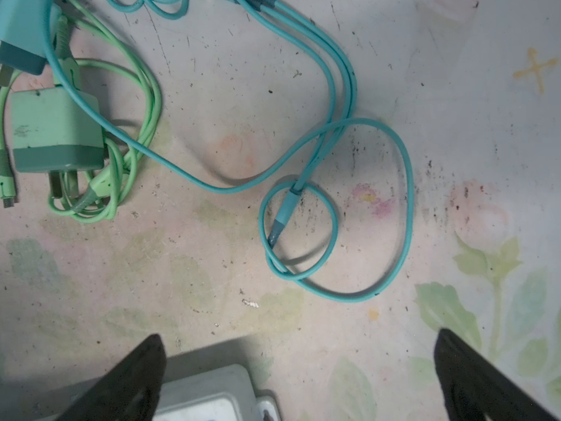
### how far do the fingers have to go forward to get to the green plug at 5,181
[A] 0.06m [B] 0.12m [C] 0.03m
B

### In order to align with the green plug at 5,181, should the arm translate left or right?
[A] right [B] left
B

